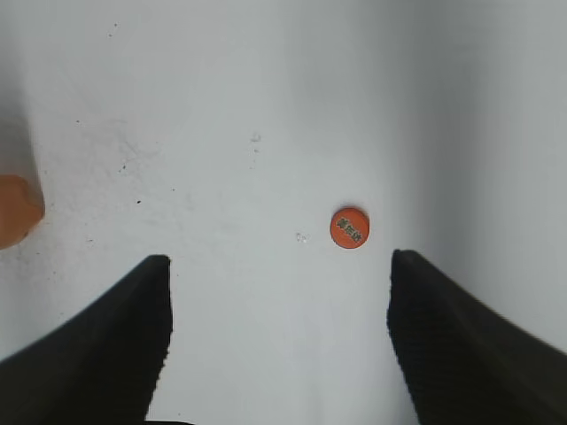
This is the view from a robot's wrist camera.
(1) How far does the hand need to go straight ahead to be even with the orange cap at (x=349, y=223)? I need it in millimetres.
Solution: about 184mm
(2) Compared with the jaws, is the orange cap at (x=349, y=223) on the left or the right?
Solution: right
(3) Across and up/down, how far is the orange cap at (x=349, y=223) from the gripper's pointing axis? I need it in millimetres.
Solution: 54mm to the right and 79mm down
